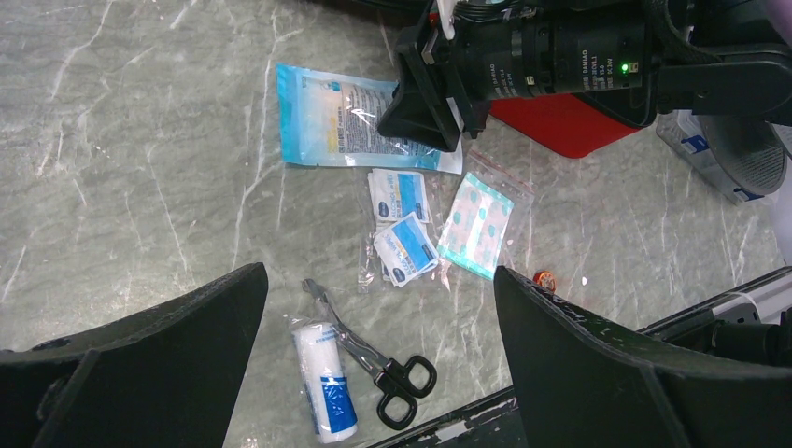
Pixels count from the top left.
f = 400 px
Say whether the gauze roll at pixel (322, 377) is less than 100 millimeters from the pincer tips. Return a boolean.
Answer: false
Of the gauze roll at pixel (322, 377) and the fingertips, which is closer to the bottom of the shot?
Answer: the gauze roll at pixel (322, 377)
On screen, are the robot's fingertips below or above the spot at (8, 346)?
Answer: above
